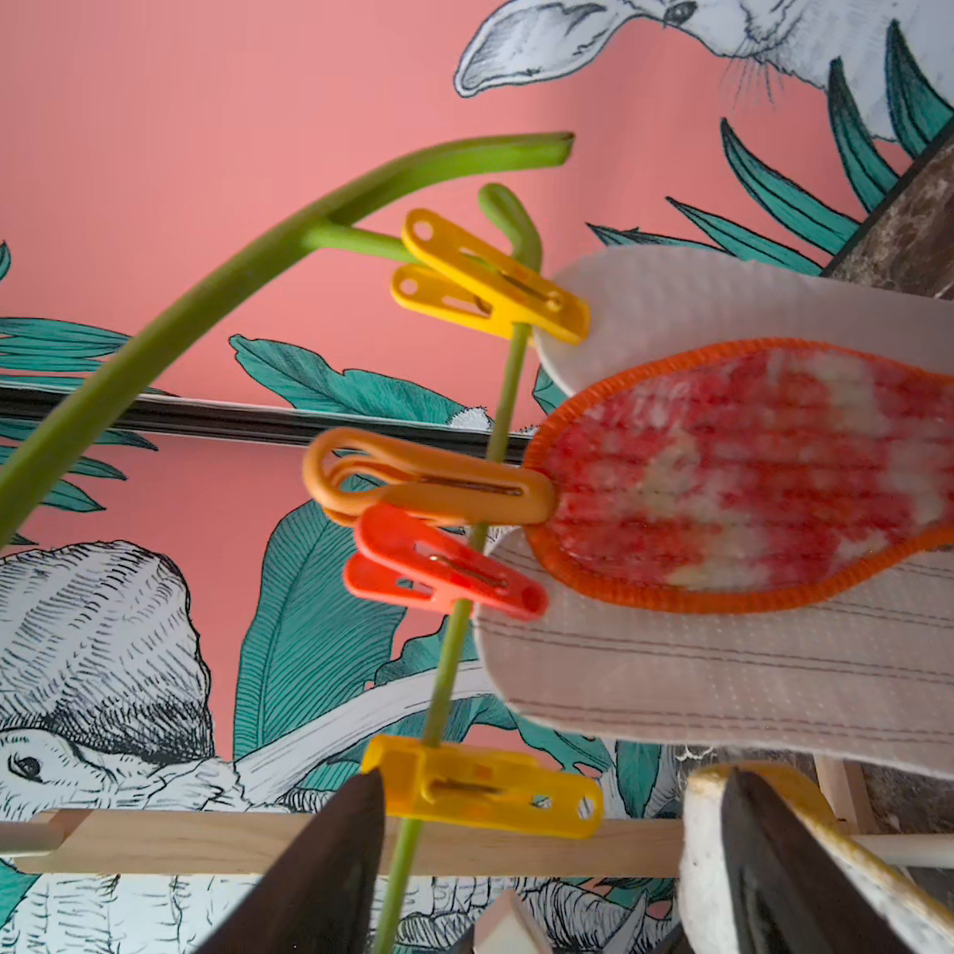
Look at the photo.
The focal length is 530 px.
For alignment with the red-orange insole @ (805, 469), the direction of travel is right.
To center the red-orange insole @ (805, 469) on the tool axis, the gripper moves 76 mm right and 22 mm up.
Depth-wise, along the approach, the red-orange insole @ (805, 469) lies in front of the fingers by 83 mm.
